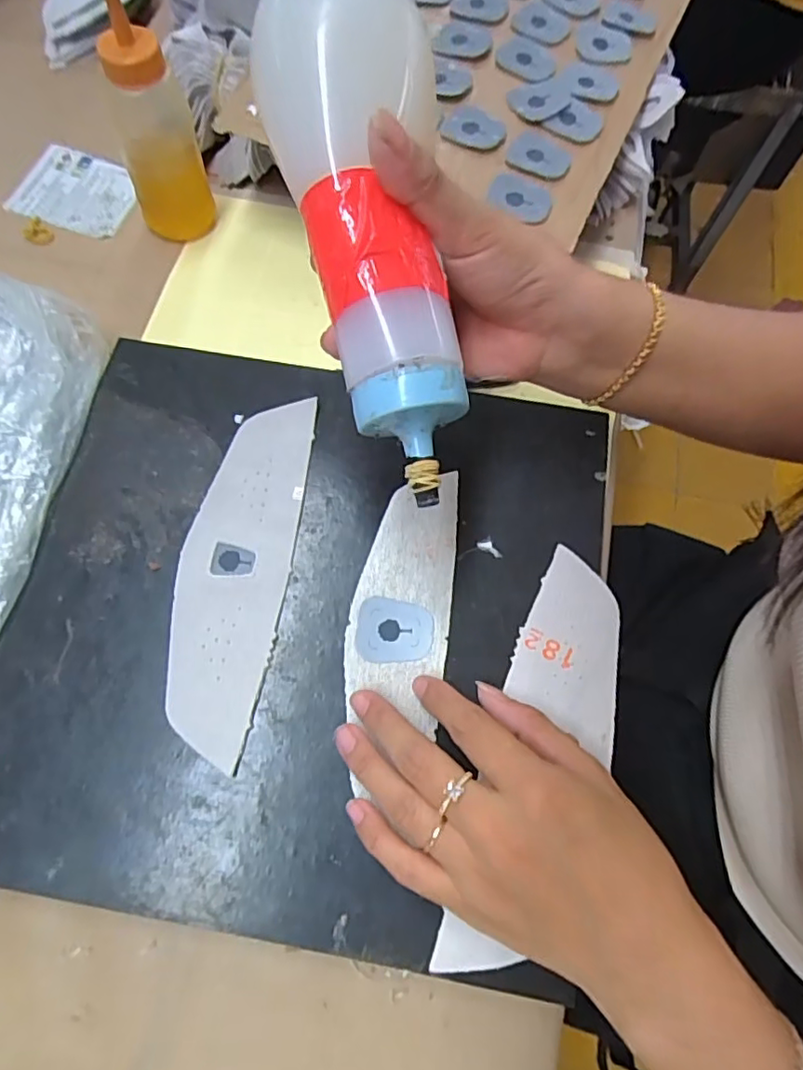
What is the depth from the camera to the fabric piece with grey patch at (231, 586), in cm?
31.5
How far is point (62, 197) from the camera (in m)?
0.44
